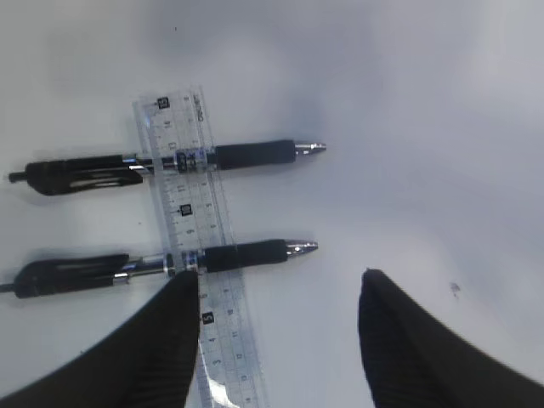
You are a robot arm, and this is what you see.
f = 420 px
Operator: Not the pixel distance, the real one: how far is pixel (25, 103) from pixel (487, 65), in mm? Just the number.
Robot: 230
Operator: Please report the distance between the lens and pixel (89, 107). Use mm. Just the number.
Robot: 201
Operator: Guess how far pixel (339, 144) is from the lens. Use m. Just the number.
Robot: 0.211
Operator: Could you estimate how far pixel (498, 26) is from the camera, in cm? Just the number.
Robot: 22.0
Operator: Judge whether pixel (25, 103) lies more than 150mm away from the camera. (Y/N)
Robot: Y
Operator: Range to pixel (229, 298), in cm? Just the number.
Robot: 20.1
